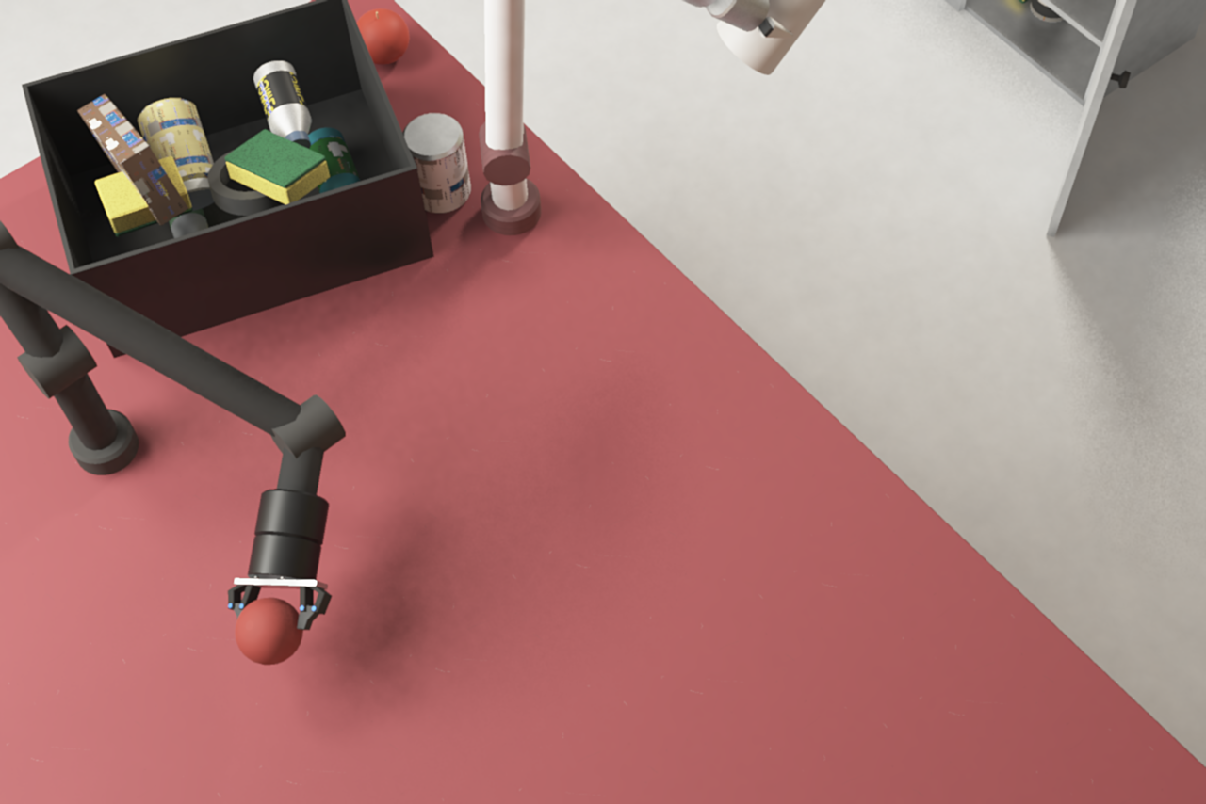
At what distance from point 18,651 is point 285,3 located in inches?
66.96

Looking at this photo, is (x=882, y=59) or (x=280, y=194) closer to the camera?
(x=280, y=194)

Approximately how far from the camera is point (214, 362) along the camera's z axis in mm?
1669

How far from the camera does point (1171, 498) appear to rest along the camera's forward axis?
249.9cm

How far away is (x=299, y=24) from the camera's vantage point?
79.13 inches

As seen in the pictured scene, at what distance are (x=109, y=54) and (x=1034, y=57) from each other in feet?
5.609

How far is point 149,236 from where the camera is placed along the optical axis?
2023 mm

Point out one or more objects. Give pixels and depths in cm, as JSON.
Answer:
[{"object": "can", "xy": [439, 161], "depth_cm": 194.6}, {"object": "jar", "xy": [180, 142], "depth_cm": 193.9}]

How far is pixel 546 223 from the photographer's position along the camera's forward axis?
2.021m

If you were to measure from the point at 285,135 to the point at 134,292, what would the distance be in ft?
0.864

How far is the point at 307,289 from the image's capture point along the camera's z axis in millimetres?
1960

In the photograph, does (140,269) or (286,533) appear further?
(140,269)

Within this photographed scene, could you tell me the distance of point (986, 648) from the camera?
1.714 meters

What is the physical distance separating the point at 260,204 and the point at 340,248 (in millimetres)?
104

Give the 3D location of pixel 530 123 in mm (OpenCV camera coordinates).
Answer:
(-130, -500, 2924)

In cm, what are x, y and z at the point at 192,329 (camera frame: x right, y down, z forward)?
(-49.0, -8.7, 194.2)

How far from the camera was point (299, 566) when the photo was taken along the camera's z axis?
1641mm

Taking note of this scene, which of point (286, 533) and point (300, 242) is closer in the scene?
point (286, 533)
